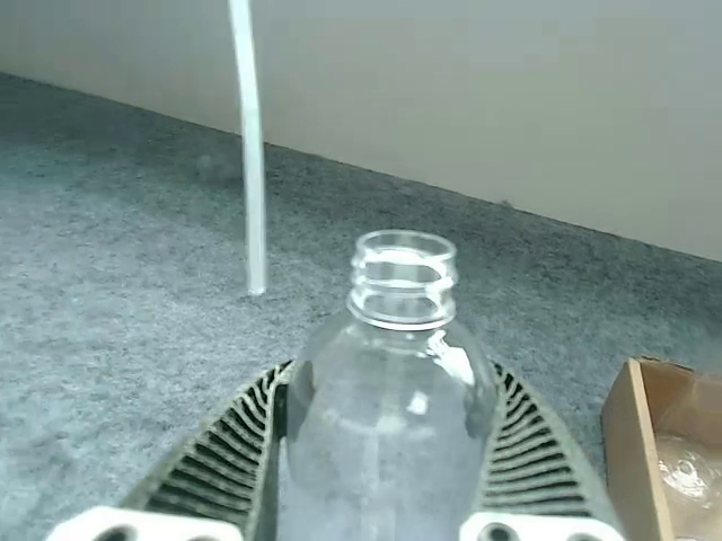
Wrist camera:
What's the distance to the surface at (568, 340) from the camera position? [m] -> 0.327m from the camera.
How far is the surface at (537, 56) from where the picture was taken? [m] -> Approximately 0.392m.
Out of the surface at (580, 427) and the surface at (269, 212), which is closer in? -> That's the surface at (580, 427).
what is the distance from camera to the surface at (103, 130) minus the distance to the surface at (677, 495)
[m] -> by 0.232m
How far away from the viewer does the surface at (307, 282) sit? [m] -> Roughly 0.338m from the viewpoint.
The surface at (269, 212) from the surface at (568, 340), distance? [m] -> approx 0.238m
